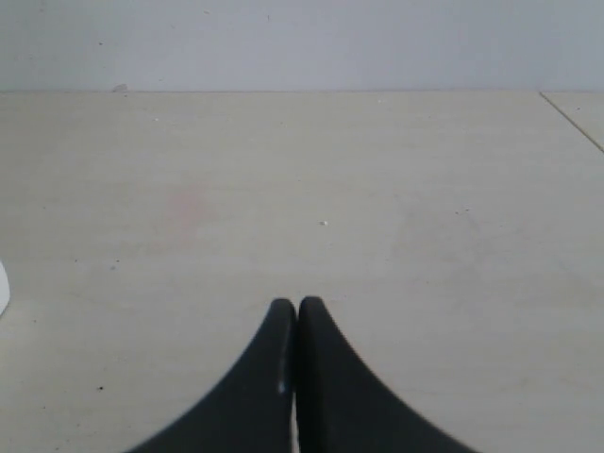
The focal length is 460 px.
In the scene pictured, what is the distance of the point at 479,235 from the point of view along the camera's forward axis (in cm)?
40.8

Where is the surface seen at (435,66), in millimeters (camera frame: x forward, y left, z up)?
(655, -189, 198)

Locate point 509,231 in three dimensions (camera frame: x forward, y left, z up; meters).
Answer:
(0.412, -0.183, -0.021)

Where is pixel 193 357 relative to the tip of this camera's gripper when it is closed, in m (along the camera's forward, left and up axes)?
(0.185, 0.069, -0.066)

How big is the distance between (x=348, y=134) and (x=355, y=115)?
0.186 ft

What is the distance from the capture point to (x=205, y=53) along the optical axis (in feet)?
2.10

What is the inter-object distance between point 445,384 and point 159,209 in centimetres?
28.9

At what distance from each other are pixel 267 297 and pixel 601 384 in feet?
0.73

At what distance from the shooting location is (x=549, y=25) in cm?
62.0

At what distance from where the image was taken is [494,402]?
0.28 m

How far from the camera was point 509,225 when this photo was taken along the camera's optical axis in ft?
1.38

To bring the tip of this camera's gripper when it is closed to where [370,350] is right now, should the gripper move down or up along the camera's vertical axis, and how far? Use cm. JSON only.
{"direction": "down", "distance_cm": 6.3}

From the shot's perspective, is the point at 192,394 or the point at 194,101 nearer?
the point at 192,394

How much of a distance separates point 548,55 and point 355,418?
710 mm

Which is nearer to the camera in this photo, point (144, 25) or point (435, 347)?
point (435, 347)

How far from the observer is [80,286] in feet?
1.17

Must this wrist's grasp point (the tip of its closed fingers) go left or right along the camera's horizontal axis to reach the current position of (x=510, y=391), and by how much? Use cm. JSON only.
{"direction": "right", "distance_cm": 12.8}

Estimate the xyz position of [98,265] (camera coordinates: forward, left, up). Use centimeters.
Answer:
(37.7, 16.3, -4.6)

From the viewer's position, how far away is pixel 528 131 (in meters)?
0.57

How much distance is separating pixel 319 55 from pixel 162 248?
37.7cm

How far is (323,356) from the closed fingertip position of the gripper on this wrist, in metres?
0.03

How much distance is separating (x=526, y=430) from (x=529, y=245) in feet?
0.57

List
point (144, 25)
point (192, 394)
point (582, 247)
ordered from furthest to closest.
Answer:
point (144, 25)
point (582, 247)
point (192, 394)

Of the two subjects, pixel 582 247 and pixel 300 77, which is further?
pixel 300 77

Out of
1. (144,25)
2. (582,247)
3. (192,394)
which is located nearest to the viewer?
(192,394)

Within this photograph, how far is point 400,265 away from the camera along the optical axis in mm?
377

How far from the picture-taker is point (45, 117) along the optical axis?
60.1 cm
